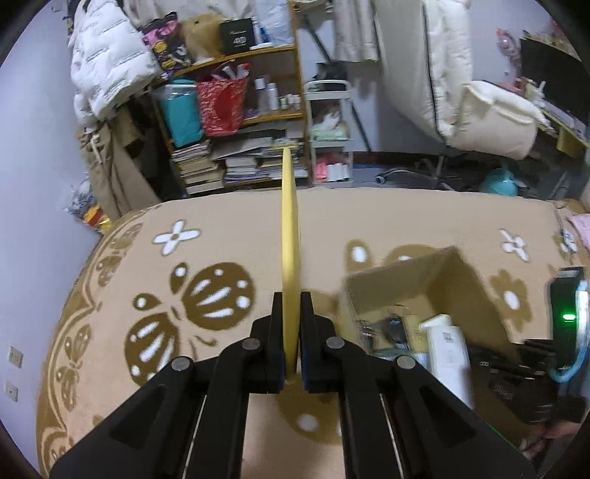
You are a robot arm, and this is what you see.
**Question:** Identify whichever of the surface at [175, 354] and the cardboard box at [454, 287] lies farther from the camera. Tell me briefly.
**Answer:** The surface at [175, 354], by depth.

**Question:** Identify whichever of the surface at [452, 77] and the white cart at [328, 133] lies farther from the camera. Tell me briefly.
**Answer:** The white cart at [328, 133], by depth.

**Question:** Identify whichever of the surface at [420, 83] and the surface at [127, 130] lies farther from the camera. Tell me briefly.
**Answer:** The surface at [127, 130], by depth.

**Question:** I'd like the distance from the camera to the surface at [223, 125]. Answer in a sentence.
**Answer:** I'd estimate 850 mm.

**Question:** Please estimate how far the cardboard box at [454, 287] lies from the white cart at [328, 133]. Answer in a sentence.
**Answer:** It's about 921 mm.

